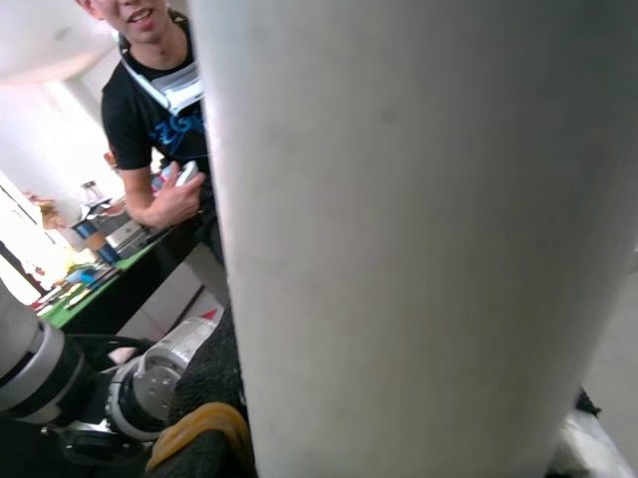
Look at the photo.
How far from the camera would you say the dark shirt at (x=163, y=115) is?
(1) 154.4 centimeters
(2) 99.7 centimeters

(2) 99.7 centimeters

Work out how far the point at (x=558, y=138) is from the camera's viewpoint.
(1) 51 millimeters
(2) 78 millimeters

(1) 51 millimeters

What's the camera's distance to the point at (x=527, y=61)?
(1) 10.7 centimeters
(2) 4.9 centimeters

(2) 4.9 centimeters

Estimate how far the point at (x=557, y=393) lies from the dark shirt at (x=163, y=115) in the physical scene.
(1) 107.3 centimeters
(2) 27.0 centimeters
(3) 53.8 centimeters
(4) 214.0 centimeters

(1) 107.3 centimeters

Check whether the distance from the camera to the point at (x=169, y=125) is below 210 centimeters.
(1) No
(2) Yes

(2) Yes

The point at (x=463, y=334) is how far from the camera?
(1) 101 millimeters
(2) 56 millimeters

(2) 56 millimeters

